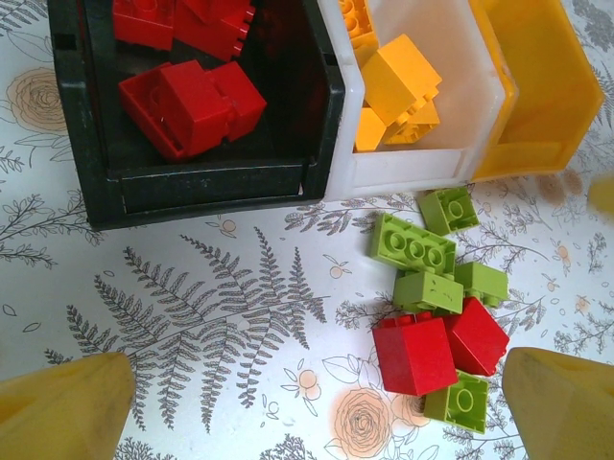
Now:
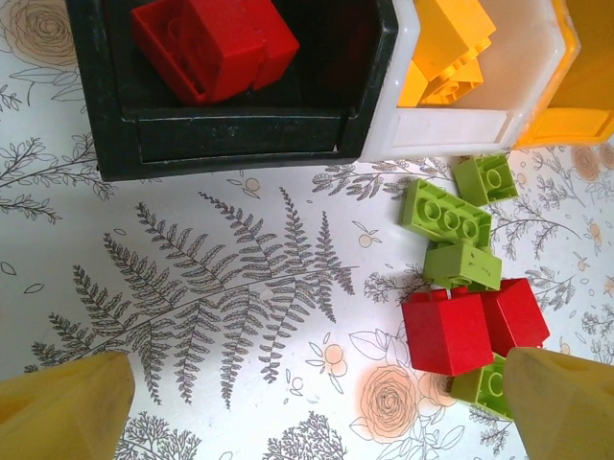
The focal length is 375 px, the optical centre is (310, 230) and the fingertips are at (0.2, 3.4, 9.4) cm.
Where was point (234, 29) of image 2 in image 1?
[203, 98]
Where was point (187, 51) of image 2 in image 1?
[166, 115]
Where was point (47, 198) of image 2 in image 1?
[44, 247]
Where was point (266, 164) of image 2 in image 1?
[237, 209]
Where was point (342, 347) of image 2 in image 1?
[316, 372]
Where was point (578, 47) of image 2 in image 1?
[517, 92]
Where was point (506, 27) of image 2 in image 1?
[453, 77]
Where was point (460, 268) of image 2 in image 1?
[423, 295]
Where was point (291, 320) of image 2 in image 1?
[266, 348]
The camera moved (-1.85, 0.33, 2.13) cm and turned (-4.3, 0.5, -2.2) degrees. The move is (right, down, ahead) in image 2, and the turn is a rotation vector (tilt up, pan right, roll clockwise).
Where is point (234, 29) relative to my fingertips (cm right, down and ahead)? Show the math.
In image 1: (203, 98)
Lens distortion: small
With the camera's turn undone = (203, 98) rotated by (4.3, -0.5, 2.2) degrees = (202, 61)
Shift in x = 202 - 234 = -32 px
Pixels from centre = 202 - 310 = -108 px
Depth = (focal length * move right - pixels from centre * move ahead) / shift = (375 * (-1.85) - (-108) * 2.13) / (-32) = (-693.75 - (-230.04)) / (-32) = -463.71 / (-32) = 14.5 cm
Right of the camera = (x - centre x) * depth / focal length = (234 - 310) * 14.5 / 375 = -2.9 cm
Down from the camera = (y - centre y) * depth / focal length = (29 - 230) * 14.5 / 375 = -7.8 cm
From the fingertips = (right, down, depth) - fingertips = (-2.9, -7.8, 14.5) - (0.2, 3.4, 9.4) = (-3.1, -11.2, 5.1) cm
Would the fingertips close on that exact spot? no
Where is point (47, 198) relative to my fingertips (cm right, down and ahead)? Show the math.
In image 1: (44, 247)
Lens distortion: small
With the camera's turn undone = (44, 247) rotated by (4.3, -0.5, 2.2) degrees = (39, 209)
Shift in y = 209 - 198 = 11 px
Pixels from centre = 209 - 230 = -21 px
Depth = (focal length * move down - pixels from centre * move ahead) / shift = (375 * 0.33 - (-21) * 2.13) / 11 = (123.75 - (-44.73)) / 11 = 168.48 / 11 = 15.3 cm
Right of the camera = (x - centre x) * depth / focal length = (47 - 310) * 15.3 / 375 = -10.7 cm
Down from the camera = (y - centre y) * depth / focal length = (198 - 230) * 15.3 / 375 = -1.3 cm
From the fingertips = (right, down, depth) - fingertips = (-10.7, -1.3, 15.3) - (0.2, 3.4, 9.4) = (-10.9, -4.7, 5.9) cm
Would the fingertips close on that exact spot? no
